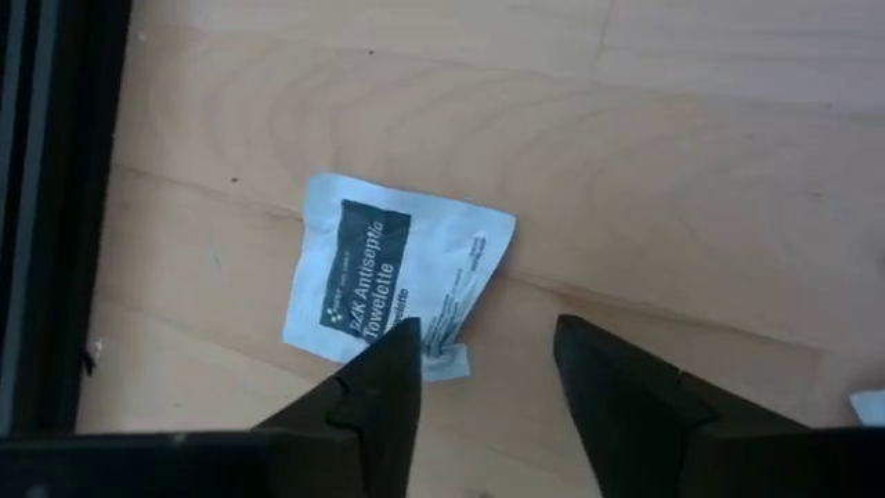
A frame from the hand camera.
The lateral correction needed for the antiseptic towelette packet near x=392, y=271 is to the left.
